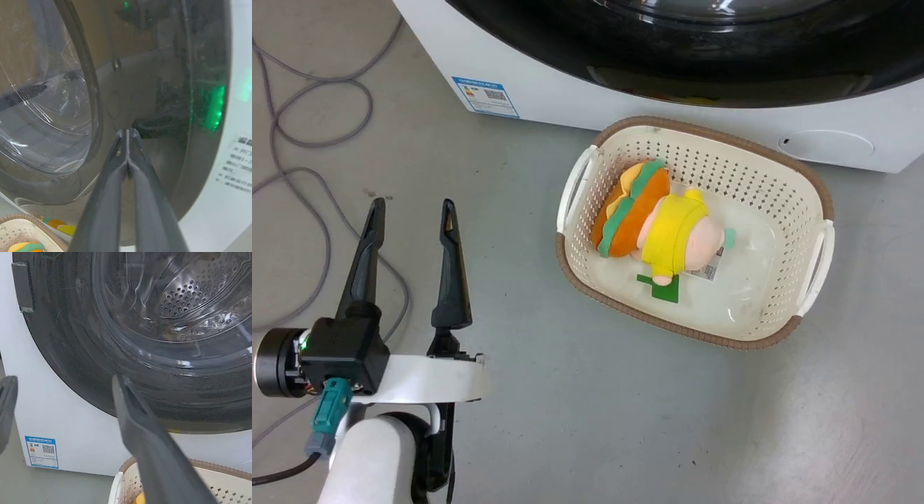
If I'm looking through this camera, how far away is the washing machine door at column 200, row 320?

397 millimetres

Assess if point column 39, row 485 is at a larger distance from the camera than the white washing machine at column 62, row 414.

yes

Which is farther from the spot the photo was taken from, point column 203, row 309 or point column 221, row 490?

point column 221, row 490

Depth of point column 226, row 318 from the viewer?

397 millimetres

